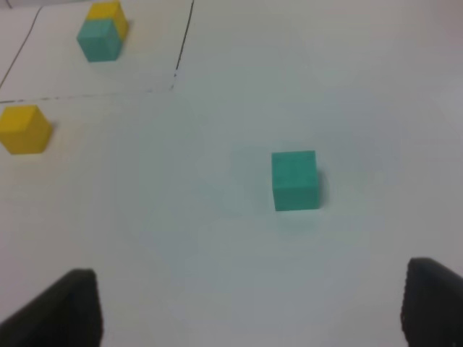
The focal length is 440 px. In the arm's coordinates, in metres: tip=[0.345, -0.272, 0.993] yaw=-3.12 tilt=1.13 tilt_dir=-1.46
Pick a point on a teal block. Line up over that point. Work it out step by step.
Teal block: pixel (294, 180)
Going straight down, the gripper lands: below the image
Gap right in the image ≈ 0.027 m
Gap up in the image ≈ 0.197 m
Image right, in the arm's axes = (cos(yaw), sin(yaw)) = (cos(-3.12), sin(-3.12)) = (-1.000, -0.022)
Image up, in the arm's axes = (-sin(yaw), cos(yaw)) = (0.022, -1.000)
Move = gap right * image right + gap up * image up = 0.027 * (-1.000, -0.022) + 0.197 * (0.022, -1.000) = (-0.023, -0.198) m
Goal = tip + move = (0.345, -0.272) + (-0.023, -0.198) = (0.322, -0.470) m
Distance to move = sqrt((-0.023)^2 + (-0.198)^2) = 0.199 m
Lined up to begin with (within 0.02 m)? 0.199 >= 0.02, so no
